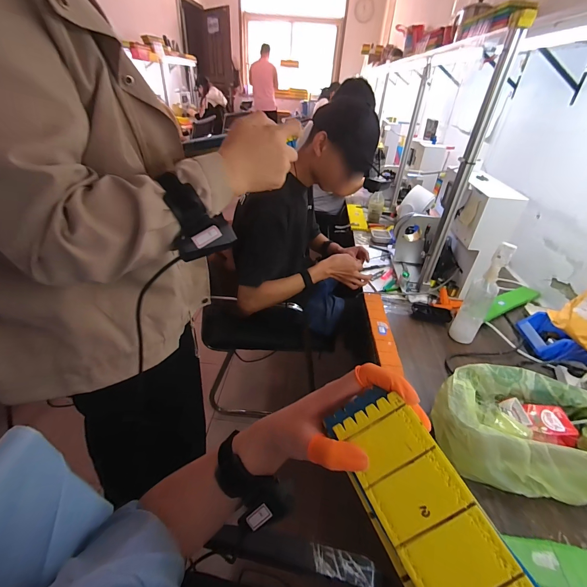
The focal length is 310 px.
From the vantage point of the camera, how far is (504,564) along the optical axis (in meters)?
0.20

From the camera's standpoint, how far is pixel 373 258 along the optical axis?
1204 mm

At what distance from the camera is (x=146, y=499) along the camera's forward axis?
37.3 cm

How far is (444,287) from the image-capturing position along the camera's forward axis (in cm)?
96.6

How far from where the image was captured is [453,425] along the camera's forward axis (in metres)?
0.54

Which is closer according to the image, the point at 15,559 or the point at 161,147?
the point at 15,559

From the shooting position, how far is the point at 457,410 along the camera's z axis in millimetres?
545

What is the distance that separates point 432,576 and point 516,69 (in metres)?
1.75

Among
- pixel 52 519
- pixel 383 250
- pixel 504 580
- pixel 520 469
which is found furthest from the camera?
pixel 383 250

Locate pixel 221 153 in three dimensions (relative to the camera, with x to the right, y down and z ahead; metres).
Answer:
(-0.090, -0.174, 0.380)

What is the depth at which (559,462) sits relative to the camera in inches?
18.90

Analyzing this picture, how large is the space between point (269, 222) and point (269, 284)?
171 millimetres

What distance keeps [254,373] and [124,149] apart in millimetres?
1329

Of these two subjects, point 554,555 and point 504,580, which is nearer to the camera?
point 504,580

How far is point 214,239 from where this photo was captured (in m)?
0.38

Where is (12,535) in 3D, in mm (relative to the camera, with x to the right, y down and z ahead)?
(-266, 229, 290)

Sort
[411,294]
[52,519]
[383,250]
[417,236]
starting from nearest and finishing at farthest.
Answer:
[52,519]
[411,294]
[417,236]
[383,250]

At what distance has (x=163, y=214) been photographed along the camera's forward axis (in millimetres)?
343

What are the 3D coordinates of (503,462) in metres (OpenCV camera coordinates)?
(0.344, 0.278, 0.502)

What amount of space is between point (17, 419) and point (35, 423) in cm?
6.4

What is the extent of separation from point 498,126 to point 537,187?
467 millimetres

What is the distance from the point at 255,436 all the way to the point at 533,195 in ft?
4.16

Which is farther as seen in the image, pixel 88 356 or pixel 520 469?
pixel 520 469
